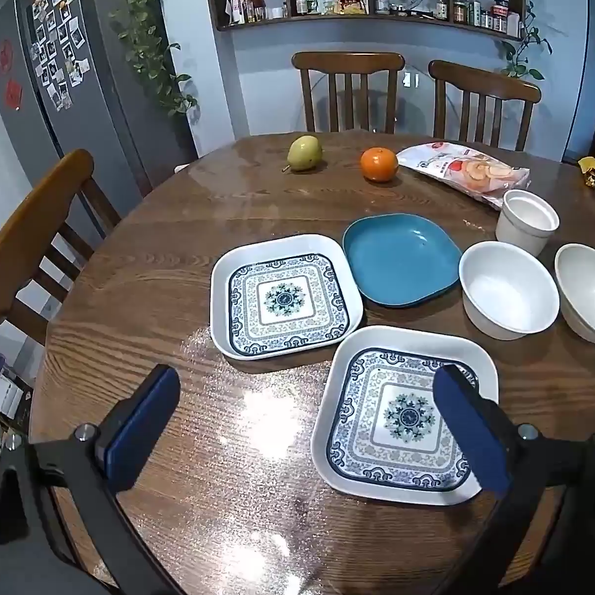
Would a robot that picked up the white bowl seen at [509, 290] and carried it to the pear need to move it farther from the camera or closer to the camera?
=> farther
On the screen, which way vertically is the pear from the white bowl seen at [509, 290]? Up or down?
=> up
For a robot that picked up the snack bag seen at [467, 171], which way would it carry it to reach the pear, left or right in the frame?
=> left
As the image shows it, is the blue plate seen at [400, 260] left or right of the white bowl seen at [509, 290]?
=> left
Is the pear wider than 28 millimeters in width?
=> yes
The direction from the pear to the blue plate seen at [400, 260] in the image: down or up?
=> down
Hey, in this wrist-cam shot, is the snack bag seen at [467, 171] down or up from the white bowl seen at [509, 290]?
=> up
